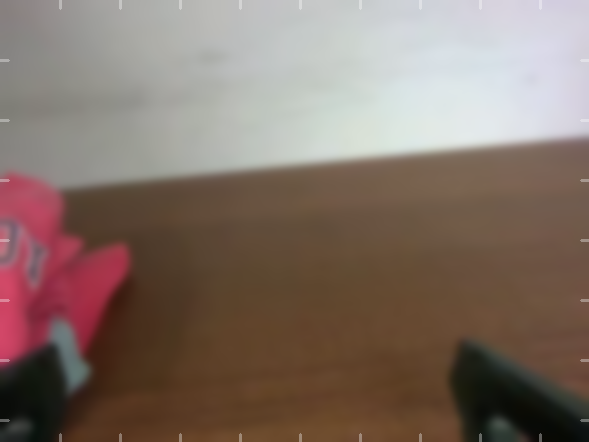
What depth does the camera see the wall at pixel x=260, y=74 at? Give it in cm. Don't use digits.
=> Fifty-five centimetres.
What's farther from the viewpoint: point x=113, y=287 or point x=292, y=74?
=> Point x=292, y=74.
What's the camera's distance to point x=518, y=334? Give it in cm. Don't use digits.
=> Thirty-two centimetres.
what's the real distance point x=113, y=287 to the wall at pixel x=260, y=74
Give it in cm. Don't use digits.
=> Thirty-five centimetres.
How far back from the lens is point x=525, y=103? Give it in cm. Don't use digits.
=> Sixty-two centimetres.
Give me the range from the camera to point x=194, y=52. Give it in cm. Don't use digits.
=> Fifty-three centimetres.
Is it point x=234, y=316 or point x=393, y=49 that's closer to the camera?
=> Point x=234, y=316.
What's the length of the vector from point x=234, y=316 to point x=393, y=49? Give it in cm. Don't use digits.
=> Forty-three centimetres.
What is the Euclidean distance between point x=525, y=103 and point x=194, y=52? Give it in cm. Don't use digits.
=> Forty-nine centimetres.
